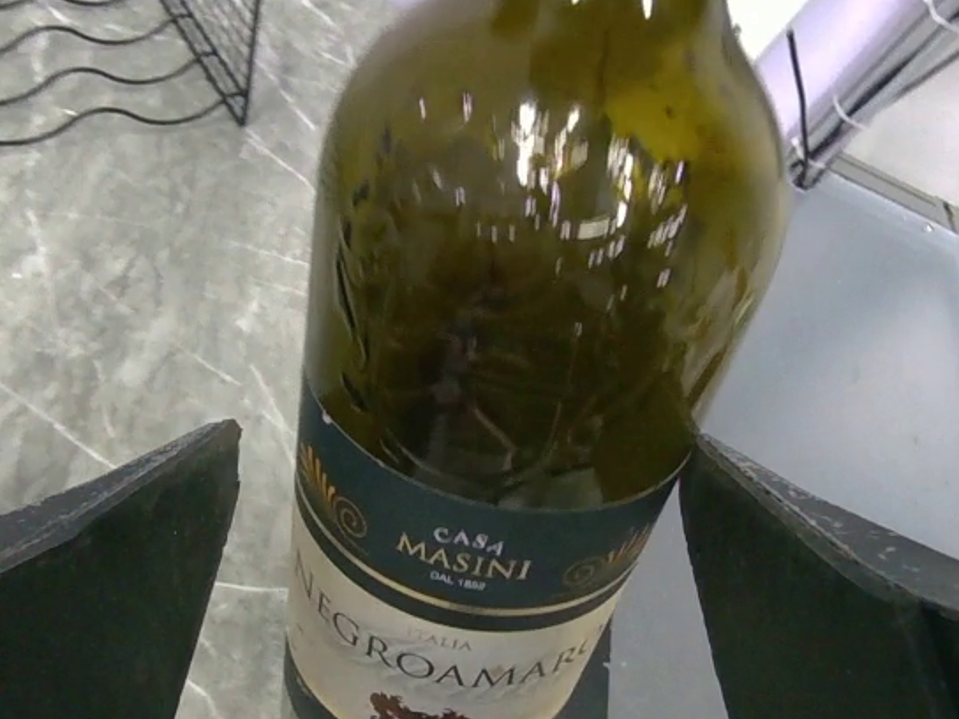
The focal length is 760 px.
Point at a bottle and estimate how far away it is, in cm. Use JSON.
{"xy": [554, 191], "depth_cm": 9.2}
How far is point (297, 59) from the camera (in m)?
0.59
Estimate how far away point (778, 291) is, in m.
0.66
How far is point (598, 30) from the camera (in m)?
0.09
